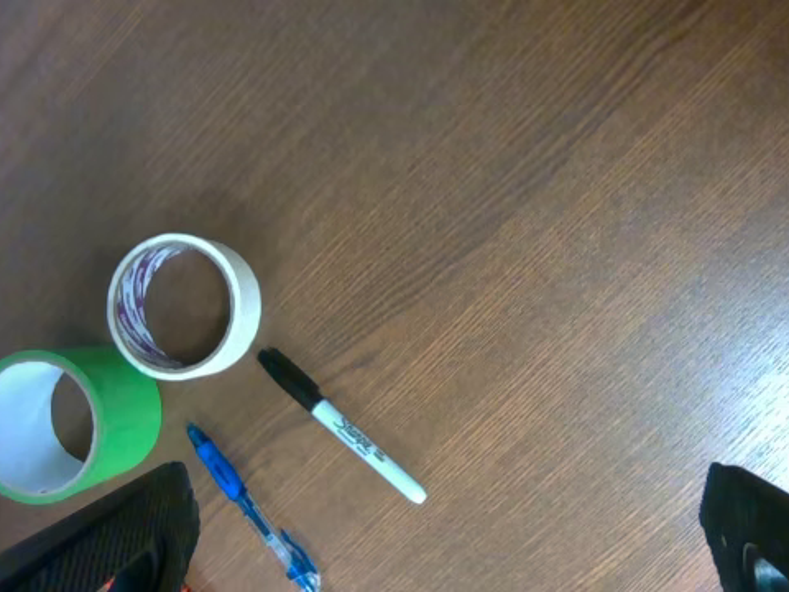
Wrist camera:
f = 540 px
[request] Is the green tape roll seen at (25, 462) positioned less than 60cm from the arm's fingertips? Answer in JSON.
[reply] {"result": true}
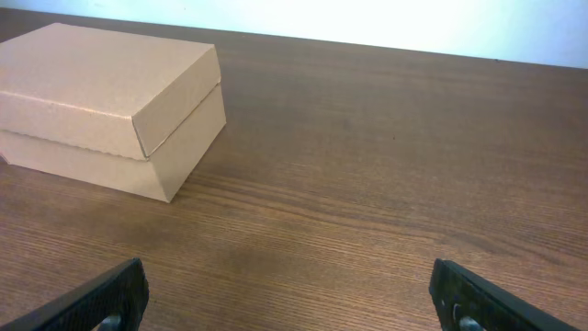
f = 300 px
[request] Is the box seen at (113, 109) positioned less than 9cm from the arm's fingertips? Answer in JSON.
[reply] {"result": false}
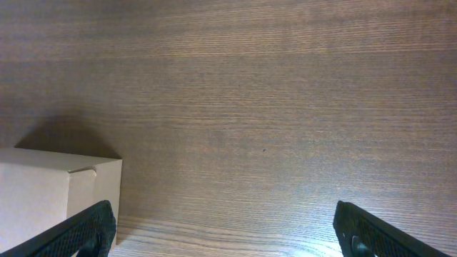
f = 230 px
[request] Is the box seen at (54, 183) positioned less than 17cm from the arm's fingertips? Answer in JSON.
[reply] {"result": false}
